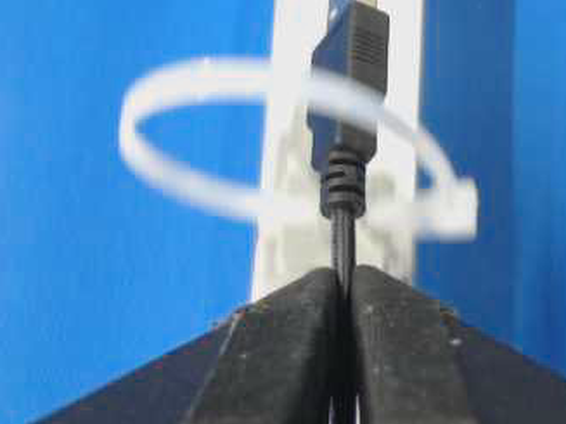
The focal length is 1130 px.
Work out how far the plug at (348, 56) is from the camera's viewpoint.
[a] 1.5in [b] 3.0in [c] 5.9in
c

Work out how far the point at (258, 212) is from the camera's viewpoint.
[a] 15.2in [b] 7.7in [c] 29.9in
b

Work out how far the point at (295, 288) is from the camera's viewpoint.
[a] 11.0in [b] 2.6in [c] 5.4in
c

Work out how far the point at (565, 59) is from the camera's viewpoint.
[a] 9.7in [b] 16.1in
a

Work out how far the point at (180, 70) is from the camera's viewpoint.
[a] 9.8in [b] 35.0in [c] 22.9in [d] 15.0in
a

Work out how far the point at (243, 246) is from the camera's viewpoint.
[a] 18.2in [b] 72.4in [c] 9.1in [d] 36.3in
c

